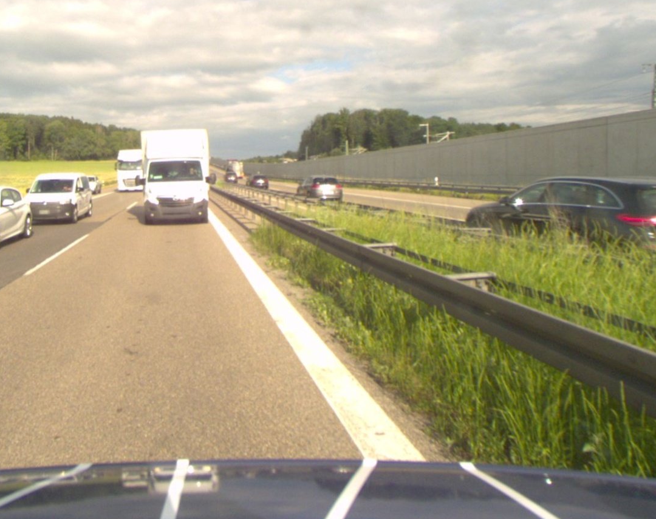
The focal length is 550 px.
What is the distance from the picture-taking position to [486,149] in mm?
49024

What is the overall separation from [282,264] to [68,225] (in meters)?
11.1

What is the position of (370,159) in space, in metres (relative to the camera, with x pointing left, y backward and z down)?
(-4.50, -71.82, -12.55)

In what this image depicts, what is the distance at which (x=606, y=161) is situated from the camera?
37.3 m

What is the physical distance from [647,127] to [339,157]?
49.7 m

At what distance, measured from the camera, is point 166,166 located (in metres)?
17.8

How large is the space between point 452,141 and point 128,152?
97.0 ft

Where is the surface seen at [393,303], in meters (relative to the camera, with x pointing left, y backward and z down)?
(-0.51, -5.55, 0.38)

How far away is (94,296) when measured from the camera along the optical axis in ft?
24.2

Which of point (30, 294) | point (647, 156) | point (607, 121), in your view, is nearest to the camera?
point (30, 294)

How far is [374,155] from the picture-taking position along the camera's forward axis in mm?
70771

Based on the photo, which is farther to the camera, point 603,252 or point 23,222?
point 23,222

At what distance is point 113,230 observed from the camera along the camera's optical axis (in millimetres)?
16069

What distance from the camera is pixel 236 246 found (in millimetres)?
12433

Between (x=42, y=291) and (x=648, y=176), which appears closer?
(x=42, y=291)

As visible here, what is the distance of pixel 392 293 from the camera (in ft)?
18.3

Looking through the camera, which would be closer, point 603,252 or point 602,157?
point 603,252

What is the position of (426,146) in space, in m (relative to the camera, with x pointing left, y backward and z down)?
(-8.93, -58.49, -11.40)

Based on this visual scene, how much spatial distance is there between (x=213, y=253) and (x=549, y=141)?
35724 mm

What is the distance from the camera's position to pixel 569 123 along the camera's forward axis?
39936 mm

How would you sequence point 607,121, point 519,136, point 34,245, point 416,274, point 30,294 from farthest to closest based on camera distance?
point 519,136 → point 607,121 → point 34,245 → point 30,294 → point 416,274

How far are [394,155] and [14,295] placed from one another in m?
60.4

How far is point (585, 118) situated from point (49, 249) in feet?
116
